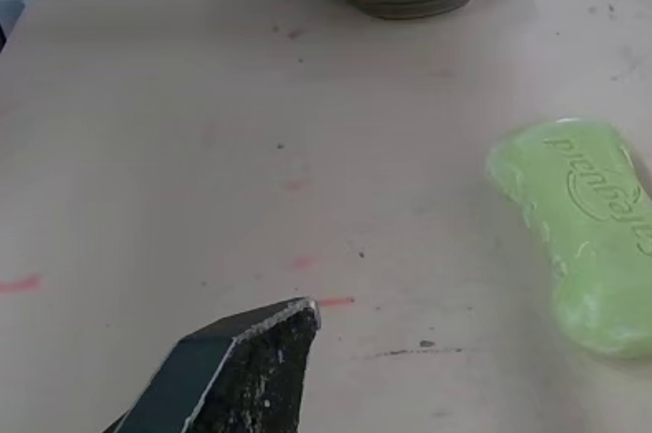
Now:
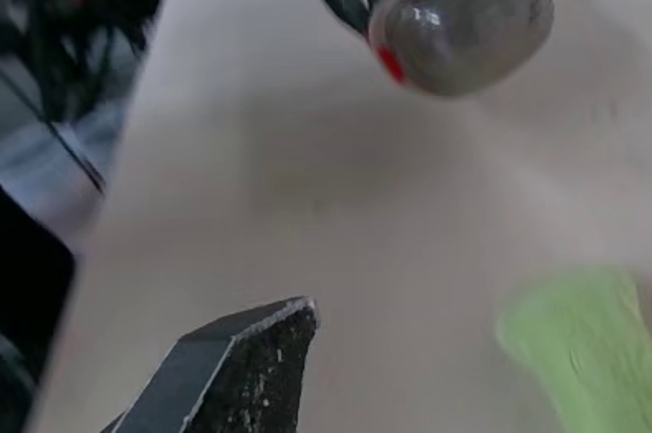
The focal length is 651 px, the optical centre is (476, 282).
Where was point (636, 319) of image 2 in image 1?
[632, 166]
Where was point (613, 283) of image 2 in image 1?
[612, 133]
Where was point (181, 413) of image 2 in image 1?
on the gripper
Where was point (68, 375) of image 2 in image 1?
out of view
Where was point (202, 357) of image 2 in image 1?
on the gripper
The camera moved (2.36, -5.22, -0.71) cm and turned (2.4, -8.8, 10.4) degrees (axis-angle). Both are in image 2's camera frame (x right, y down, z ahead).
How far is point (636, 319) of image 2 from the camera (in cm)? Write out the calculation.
Match in image 1: (632, 166)
Lens distortion: small
Corrected for the turn = (632, 166) rotated by (-2.4, 8.8, -10.4) degrees = (718, 152)
Shift in y = 152 - 319 = -167 px
Pixels from centre = 152 - 282 = -130 px
Depth = (focal length · move down - pixels from centre · move ahead) / shift = (651 · (-5.22) - (-130) · (-0.71)) / (-167) = (-3398.22 - 92.3) / (-167) = -3490.52 / (-167) = 20.9 cm
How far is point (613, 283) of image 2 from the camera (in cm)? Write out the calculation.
Match in image 1: (612, 133)
Lens distortion: small
Corrected for the turn = (612, 133) rotated by (-2.4, 8.8, -10.4) degrees = (690, 124)
Shift in y = 124 - 283 = -159 px
Pixels from centre = 124 - 282 = -158 px
Depth = (focal length · move down - pixels from centre · move ahead) / shift = (651 · (-5.22) - (-158) · (-0.71)) / (-159) = (-3398.22 - 112.18) / (-159) = -3510.4 / (-159) = 22.1 cm
